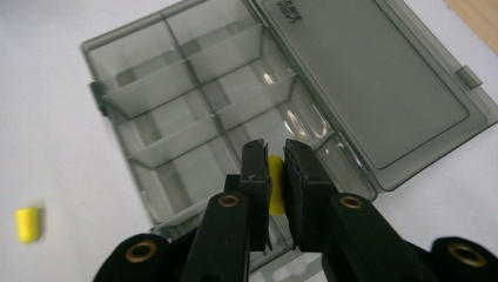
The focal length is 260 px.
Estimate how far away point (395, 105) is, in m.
0.213
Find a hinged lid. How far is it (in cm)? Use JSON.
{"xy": [376, 88], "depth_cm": 21.8}
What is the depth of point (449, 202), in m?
0.194
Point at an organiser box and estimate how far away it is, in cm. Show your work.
Location: (176, 100)
Edges: (115, 132), (460, 64)
Span in pixels = √((460 - 115)² + (132 - 64)²) = 352 px
Physical span ≈ 28.7 cm
Depth = focal length × physical span / span in pixels = 260 × 28.7 / 352 = 21.2 cm
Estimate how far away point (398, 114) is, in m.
0.210
